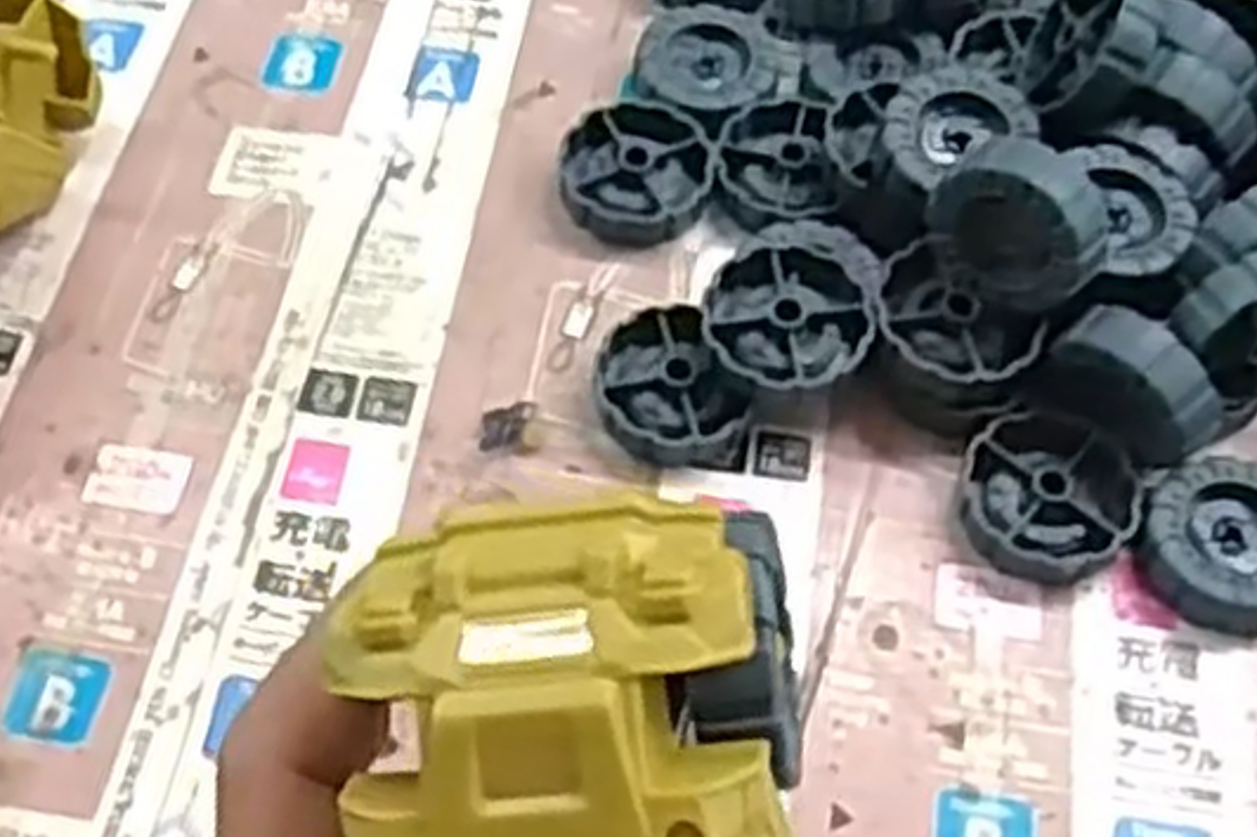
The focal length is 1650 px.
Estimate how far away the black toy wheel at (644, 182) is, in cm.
42.3
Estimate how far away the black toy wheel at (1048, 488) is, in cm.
37.4
